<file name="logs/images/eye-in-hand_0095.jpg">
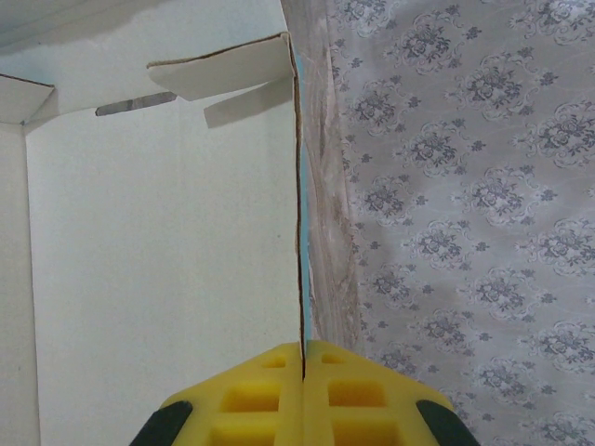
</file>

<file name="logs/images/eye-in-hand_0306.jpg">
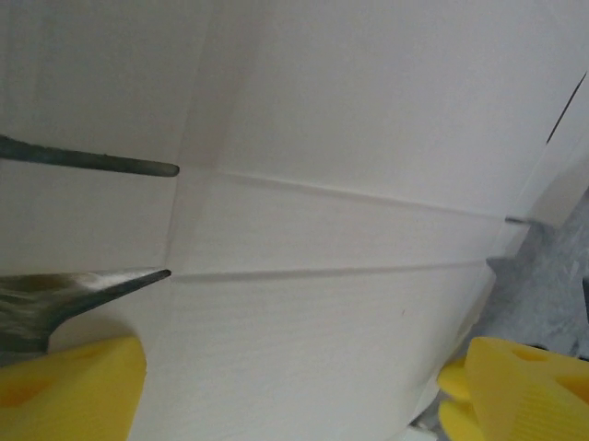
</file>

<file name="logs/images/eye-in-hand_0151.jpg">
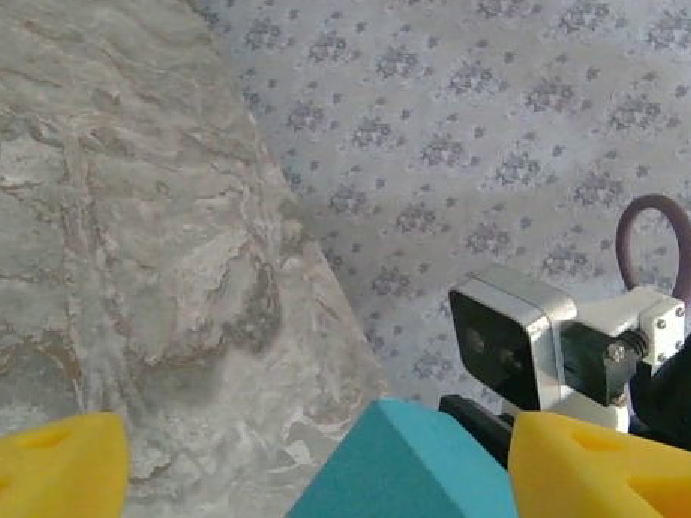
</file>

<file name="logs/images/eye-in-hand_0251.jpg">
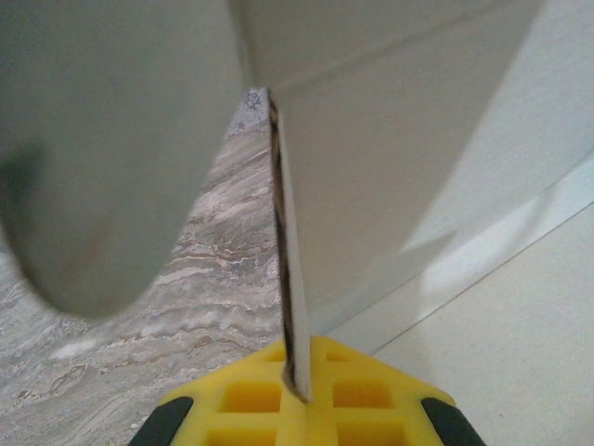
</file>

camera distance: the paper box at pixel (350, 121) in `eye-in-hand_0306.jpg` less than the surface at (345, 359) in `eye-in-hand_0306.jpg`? yes
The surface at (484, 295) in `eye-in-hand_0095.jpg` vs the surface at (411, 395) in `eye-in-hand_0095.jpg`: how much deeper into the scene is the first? 36.8 centimeters
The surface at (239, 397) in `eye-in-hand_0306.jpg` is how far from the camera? 13.2 centimeters
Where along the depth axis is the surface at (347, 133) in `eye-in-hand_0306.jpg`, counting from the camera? 11.4 centimeters
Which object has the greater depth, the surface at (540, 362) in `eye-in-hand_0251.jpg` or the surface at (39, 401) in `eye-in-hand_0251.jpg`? the surface at (39, 401) in `eye-in-hand_0251.jpg`
